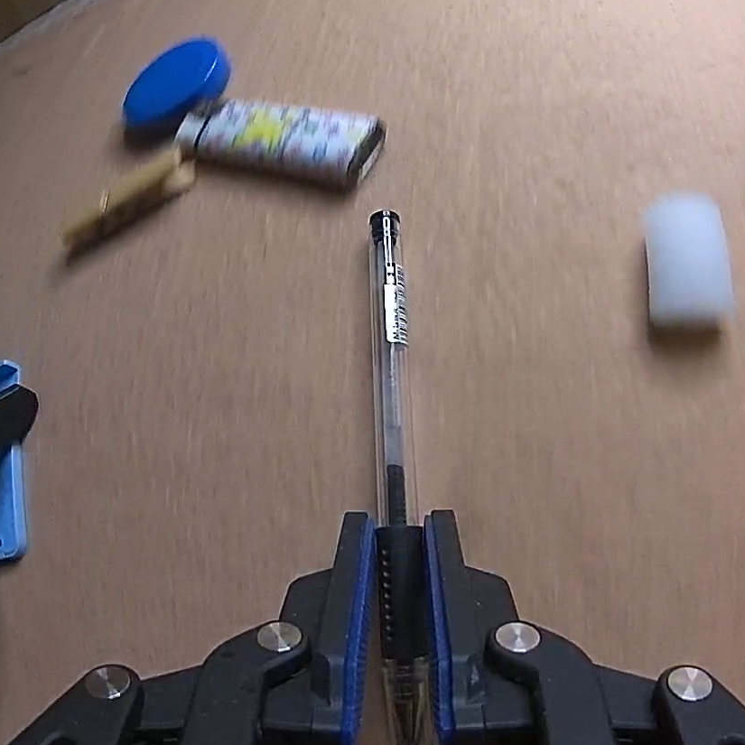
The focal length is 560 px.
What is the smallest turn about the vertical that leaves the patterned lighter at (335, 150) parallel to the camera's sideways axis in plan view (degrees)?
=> 26
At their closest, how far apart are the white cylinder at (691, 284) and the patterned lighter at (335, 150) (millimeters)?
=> 80
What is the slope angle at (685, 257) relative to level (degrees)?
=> 11
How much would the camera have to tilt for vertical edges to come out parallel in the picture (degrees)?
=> 64
